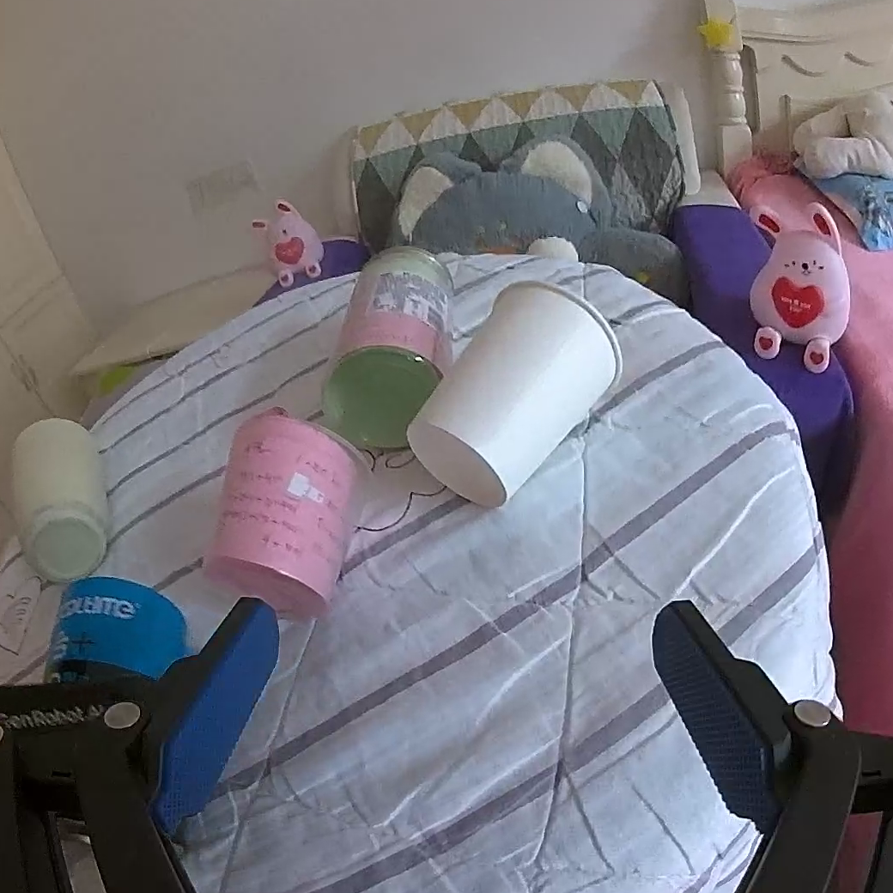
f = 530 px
[request] From the camera's view, would pushing the pink cup near (293, 491) on its right side make it slide toward the white paper cup near (537, 367)? Format: JSON
[reply] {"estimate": "no"}
[request] To push the pink cup near (293, 491) off the farther of the photo's left and right edges, which side of it do I poke, left or right? Format: JSON
[reply] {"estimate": "left"}
